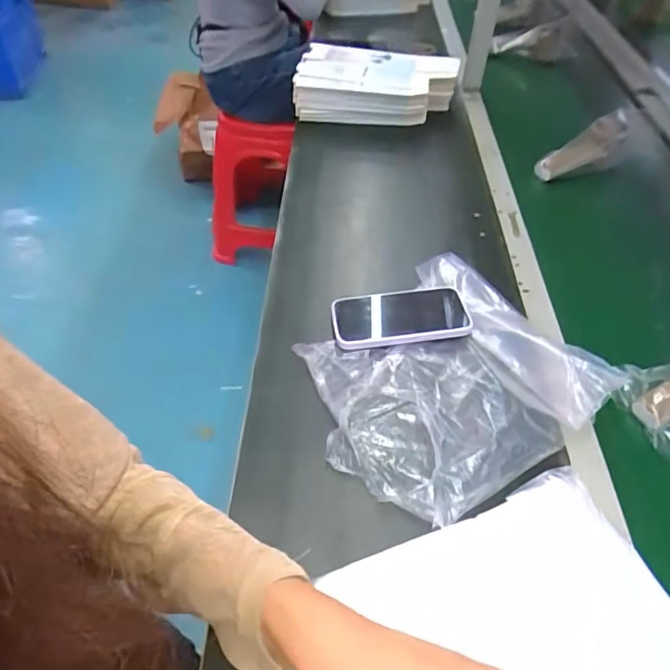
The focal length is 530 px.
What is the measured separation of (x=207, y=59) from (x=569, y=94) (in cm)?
83.1

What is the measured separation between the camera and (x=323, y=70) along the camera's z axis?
898mm

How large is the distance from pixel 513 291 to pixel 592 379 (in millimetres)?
184

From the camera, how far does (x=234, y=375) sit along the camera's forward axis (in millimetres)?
1613

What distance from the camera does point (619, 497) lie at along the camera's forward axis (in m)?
0.479

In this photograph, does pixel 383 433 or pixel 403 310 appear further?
pixel 403 310

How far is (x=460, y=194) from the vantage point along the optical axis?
75.5 centimetres

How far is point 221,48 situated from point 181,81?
57.6 cm

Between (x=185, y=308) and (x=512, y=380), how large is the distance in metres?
1.342

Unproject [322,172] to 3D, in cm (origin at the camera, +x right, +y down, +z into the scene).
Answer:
(-1.9, -25.3, 83.1)

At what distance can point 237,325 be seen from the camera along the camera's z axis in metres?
1.642

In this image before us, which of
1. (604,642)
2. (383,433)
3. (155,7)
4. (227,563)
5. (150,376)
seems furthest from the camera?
(155,7)

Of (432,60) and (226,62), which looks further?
(226,62)

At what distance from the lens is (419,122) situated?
918 millimetres

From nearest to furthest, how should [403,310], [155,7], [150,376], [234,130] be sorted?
[403,310], [234,130], [150,376], [155,7]

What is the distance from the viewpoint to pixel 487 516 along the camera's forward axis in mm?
442

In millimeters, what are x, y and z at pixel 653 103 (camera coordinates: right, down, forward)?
(627, -455, 1049)

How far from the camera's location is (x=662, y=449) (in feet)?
1.625

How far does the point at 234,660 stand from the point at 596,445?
13.63 inches

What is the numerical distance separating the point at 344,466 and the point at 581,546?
20.1 centimetres

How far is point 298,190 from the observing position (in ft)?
2.674

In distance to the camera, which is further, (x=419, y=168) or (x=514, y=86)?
(x=514, y=86)

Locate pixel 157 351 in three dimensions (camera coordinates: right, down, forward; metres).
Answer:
(-0.572, 0.052, 1.717)
